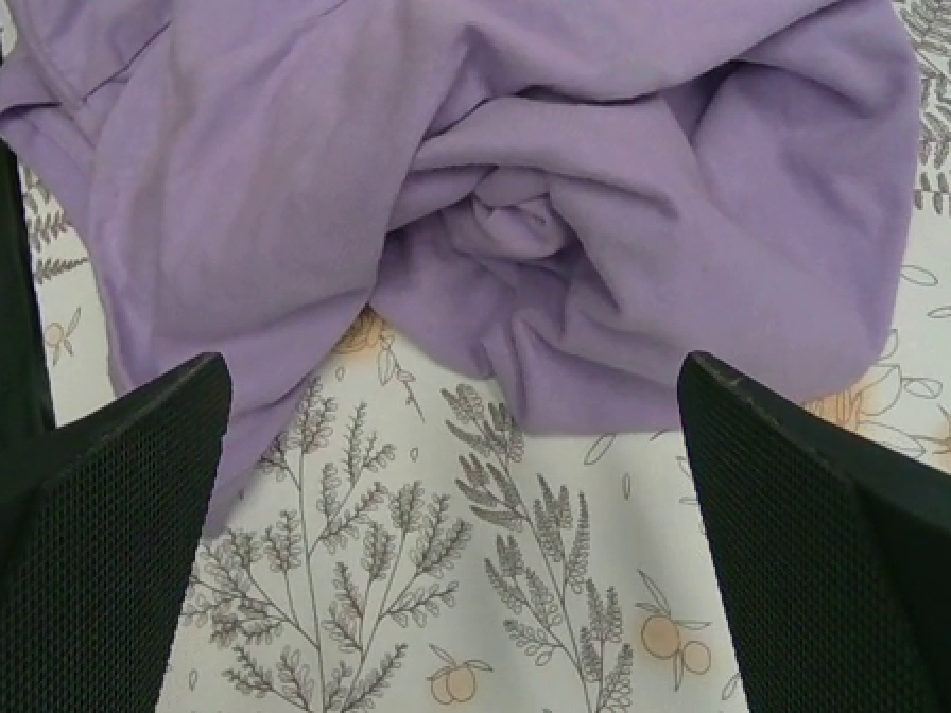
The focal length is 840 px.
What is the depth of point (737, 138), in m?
0.274
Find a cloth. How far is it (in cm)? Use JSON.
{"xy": [485, 85], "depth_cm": 21.2}
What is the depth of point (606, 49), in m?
0.215
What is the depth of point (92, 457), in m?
0.096
